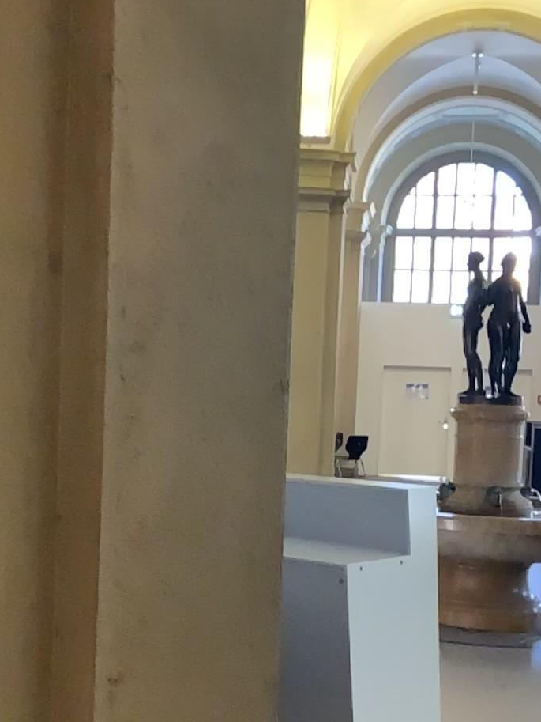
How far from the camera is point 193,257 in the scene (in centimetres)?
231

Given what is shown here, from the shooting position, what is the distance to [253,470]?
2.46m

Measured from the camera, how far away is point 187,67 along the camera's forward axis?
2.28 m

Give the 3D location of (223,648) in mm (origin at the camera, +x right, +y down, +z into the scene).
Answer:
(-91, 555, 2403)

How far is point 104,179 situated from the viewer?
7.06 feet

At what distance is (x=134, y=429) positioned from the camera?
86.2 inches

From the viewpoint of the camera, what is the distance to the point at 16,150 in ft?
6.82

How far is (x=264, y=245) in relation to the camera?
2428 millimetres

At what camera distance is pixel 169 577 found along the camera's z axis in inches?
89.2

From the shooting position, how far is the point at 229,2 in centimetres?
235

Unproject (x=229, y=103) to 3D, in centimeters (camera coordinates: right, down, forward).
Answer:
(-8, -47, 236)
